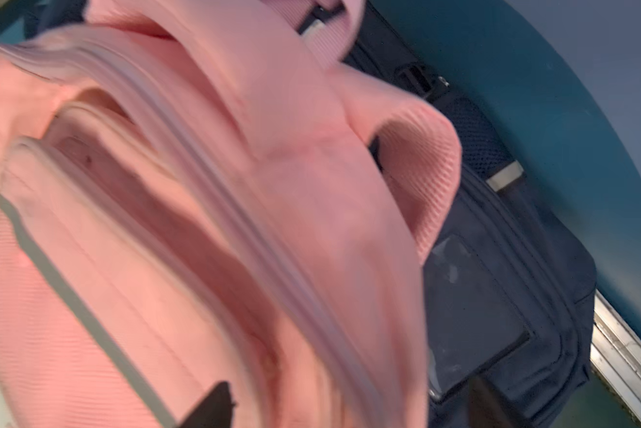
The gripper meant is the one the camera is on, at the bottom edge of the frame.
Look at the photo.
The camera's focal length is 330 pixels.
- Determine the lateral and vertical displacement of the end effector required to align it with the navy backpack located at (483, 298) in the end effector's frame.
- 9.5cm right / 5.4cm down
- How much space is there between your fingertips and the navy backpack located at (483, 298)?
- approximately 16.1cm
